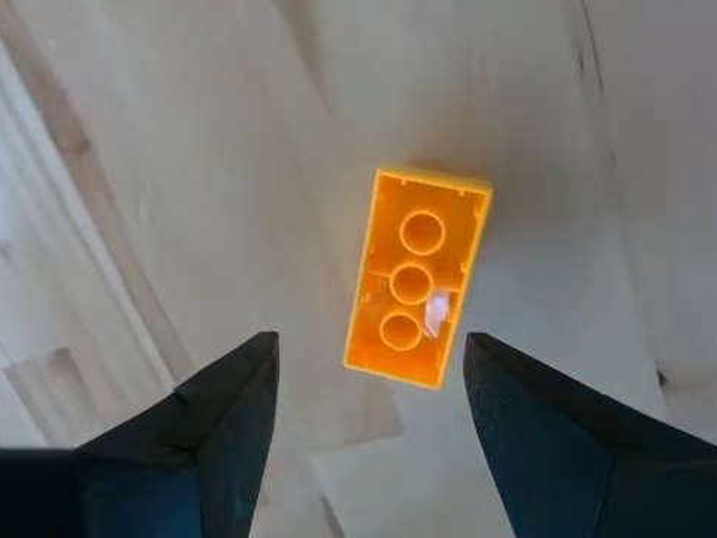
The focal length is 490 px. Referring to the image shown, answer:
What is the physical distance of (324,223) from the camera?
0.169 meters

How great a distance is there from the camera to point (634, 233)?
15.2cm

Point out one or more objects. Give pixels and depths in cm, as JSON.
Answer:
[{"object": "orange brick", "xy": [417, 280], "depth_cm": 14.3}]

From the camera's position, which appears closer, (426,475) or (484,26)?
(484,26)

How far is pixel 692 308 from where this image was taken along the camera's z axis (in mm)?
156

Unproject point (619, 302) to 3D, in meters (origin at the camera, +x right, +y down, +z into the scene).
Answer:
(0.084, 0.011, 0.160)

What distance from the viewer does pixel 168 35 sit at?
159 mm

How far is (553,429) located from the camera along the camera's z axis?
74 millimetres

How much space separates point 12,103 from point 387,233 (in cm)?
15.4

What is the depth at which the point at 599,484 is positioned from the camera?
0.065m

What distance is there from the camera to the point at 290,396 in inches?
7.66

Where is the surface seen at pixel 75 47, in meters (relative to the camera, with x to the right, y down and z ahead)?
(-0.101, -0.079, 0.166)

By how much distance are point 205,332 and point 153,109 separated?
8.6cm

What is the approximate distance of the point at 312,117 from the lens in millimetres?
159

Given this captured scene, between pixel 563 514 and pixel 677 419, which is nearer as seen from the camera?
pixel 563 514

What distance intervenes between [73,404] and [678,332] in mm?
248

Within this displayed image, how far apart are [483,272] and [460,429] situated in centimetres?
6.3

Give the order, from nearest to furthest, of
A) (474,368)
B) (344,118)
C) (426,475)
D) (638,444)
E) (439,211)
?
(638,444) → (474,368) → (439,211) → (344,118) → (426,475)
